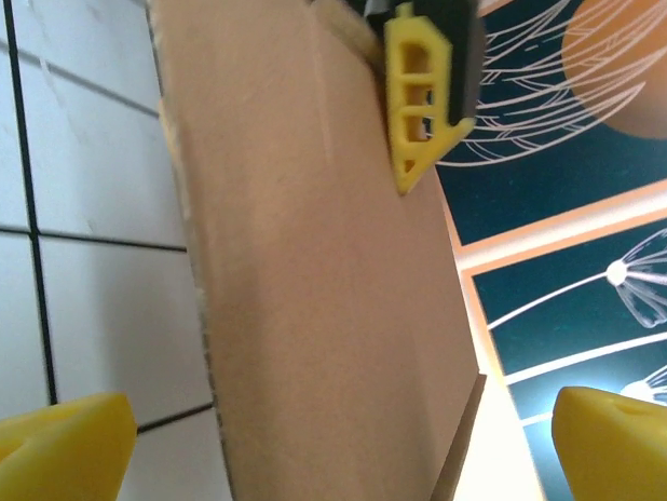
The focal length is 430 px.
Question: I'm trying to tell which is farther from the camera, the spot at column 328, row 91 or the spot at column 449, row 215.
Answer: spot at column 449, row 215

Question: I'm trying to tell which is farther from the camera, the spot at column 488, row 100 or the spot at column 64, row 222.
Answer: spot at column 488, row 100

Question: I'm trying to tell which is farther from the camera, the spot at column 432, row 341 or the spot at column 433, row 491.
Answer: spot at column 432, row 341

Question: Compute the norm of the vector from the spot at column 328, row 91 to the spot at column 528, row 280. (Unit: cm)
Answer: 52.6

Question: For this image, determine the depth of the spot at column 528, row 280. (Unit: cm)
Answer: 55.7

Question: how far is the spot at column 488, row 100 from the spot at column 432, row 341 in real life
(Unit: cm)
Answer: 53.3

